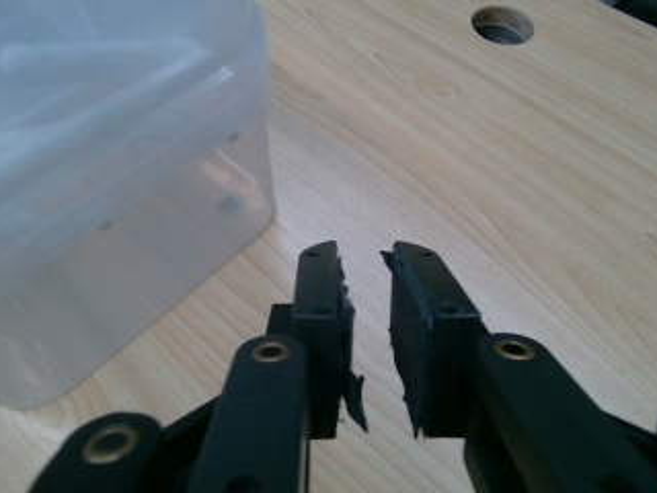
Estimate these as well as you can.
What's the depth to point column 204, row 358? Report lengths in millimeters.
219 millimeters
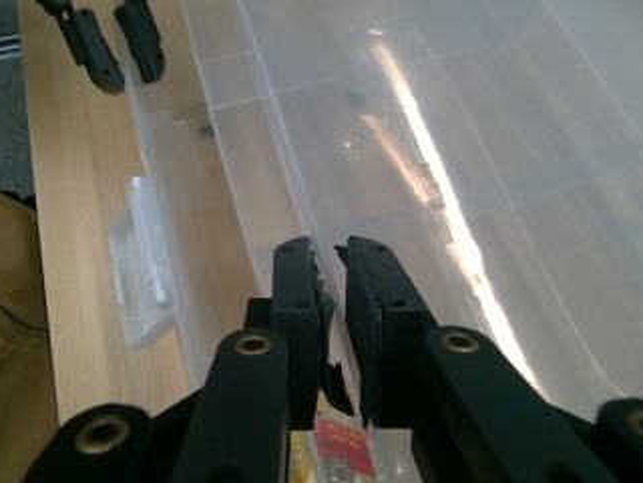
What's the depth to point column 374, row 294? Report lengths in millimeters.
81 millimeters
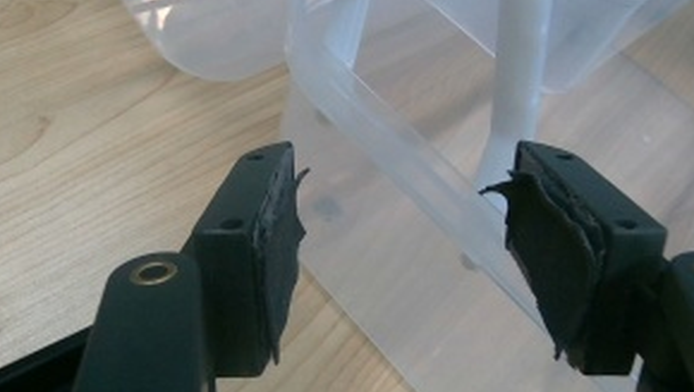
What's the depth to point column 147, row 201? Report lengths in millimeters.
219 millimeters
